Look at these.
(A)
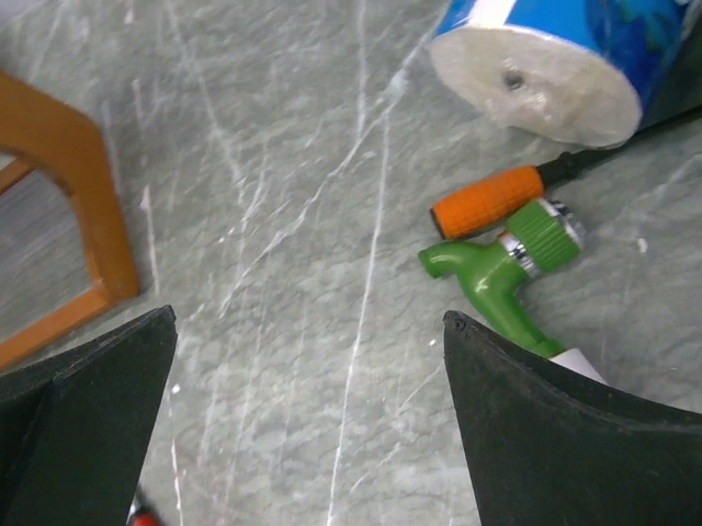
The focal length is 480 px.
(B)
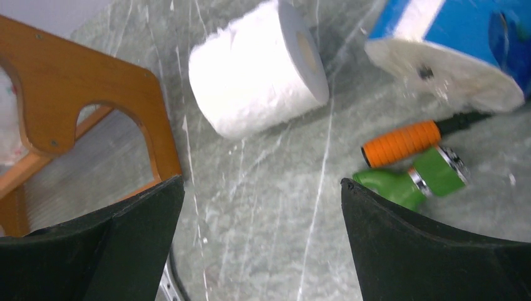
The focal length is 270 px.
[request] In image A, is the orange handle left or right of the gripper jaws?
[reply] right
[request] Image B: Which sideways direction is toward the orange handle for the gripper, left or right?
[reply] right
